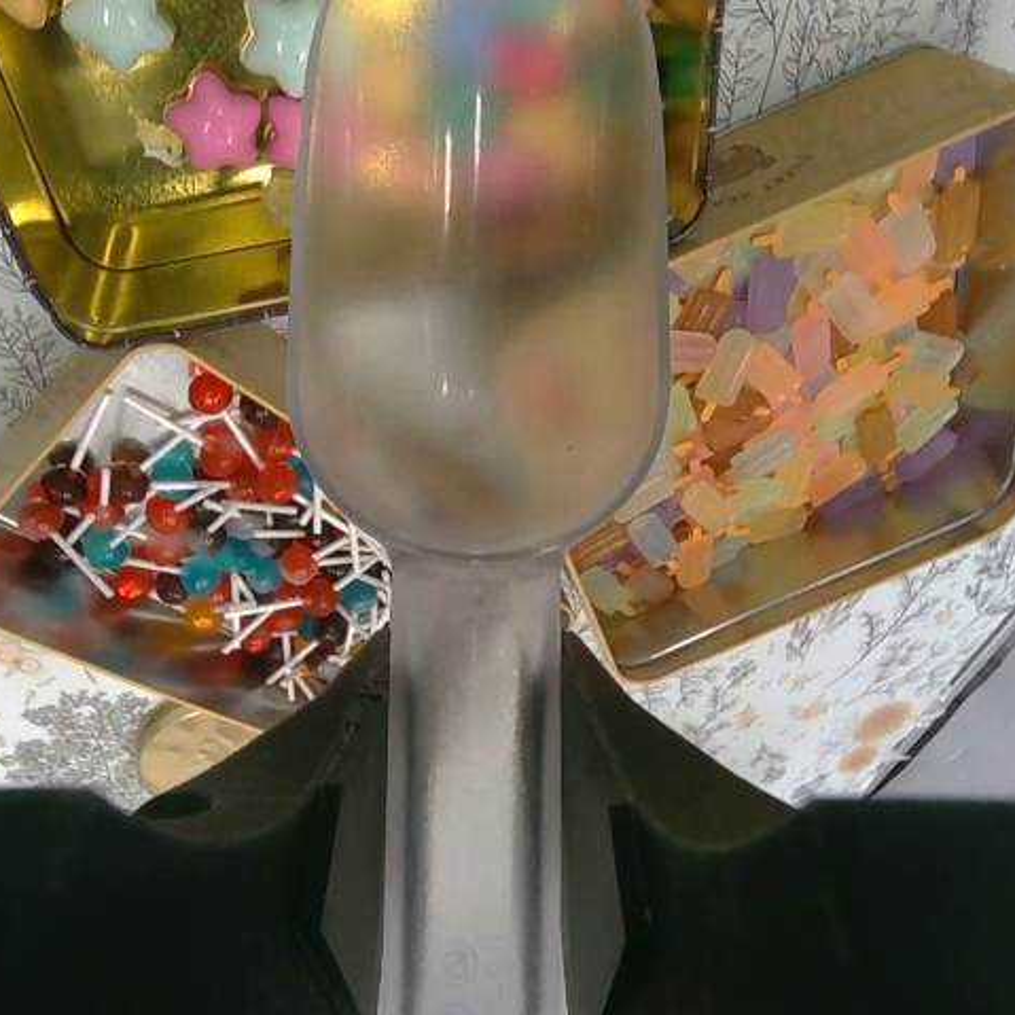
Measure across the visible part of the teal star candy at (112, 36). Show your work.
Actual size ≈ 2.3 cm
Opposite edges: (70, 36), (172, 36)
Apparent size = 172 - 70 = 102 px
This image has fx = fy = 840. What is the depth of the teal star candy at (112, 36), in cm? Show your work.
Depth = focal length * actual size / apparent size = 840 * 2.3 / 102 = 18.9 cm
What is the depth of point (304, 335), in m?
0.110
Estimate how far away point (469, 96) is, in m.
0.100
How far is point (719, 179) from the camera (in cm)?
24.0
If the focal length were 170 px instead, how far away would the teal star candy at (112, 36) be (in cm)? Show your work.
Depth = focal length * actual size / apparent size = 170 * 2.3 / 102 = 3.8 cm
